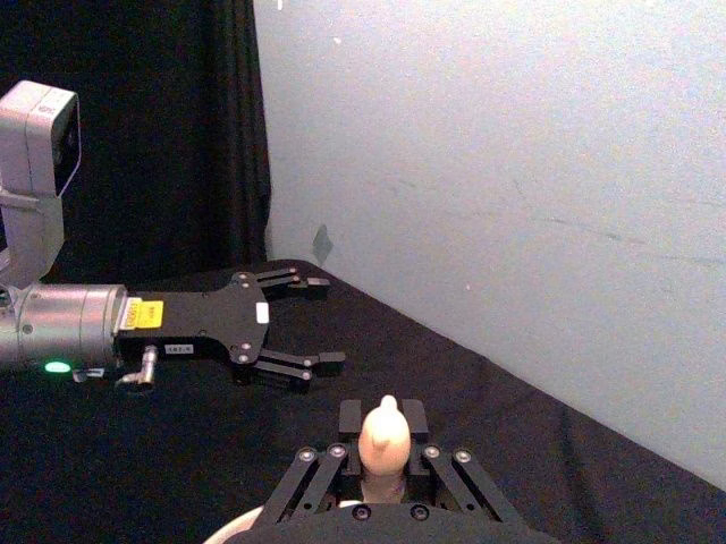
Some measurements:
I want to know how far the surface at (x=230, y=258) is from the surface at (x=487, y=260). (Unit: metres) 0.61
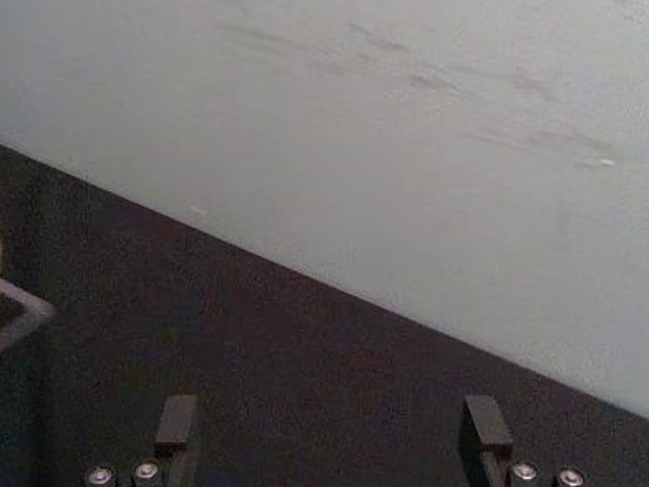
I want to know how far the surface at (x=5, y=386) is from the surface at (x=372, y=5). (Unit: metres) 0.31
